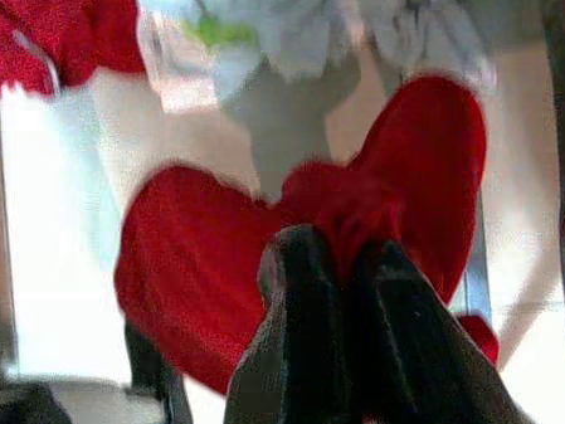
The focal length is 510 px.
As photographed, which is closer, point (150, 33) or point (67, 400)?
point (67, 400)

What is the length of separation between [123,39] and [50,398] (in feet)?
1.419

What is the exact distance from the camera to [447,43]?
0.555 m

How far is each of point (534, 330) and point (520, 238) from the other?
0.359ft

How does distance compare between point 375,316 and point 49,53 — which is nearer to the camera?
point 375,316

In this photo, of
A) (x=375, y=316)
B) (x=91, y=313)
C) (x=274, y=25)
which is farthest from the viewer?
(x=91, y=313)

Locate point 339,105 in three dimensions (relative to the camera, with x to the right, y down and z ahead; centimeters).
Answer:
(6.8, -12.9, 60.6)

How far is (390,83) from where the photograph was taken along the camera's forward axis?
593 mm

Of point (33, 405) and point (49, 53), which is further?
point (49, 53)

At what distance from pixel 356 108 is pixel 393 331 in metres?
0.559

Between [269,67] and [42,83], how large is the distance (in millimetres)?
292

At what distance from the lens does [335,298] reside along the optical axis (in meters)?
0.072

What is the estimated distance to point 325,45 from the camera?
1.849 feet

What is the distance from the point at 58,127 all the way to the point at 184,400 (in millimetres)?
396

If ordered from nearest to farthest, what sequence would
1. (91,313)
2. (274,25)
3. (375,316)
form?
1. (375,316)
2. (274,25)
3. (91,313)

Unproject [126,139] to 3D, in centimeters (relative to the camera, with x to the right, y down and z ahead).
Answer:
(-20.3, -9.5, 66.6)

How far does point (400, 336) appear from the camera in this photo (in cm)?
6.4

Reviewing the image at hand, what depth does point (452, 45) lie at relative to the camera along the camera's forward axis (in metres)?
0.554

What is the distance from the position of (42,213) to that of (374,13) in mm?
503

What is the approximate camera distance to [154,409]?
23.50 inches

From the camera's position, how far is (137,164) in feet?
2.183

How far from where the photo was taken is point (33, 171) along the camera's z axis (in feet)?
2.283

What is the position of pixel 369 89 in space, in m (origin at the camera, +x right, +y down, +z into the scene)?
(0.103, -0.145, 0.598)
